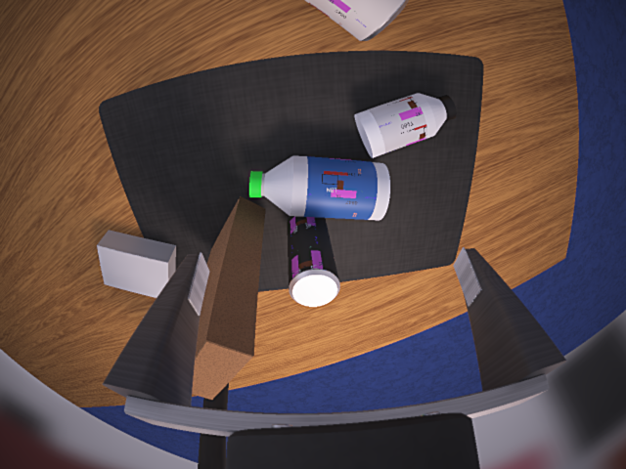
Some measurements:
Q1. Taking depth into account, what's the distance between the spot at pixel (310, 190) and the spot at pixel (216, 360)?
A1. Approximately 18.9 cm

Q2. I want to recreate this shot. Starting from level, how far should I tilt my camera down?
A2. Approximately 55 deg

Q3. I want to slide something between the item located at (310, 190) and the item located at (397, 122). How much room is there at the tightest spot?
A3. Approximately 0.6 cm

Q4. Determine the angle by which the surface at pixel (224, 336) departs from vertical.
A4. Approximately 0 deg

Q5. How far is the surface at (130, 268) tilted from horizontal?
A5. Approximately 0 deg

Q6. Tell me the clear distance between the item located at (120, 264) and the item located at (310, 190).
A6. Approximately 15.8 cm

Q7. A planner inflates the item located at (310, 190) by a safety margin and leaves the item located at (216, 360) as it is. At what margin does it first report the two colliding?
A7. Approximately 2.4 cm

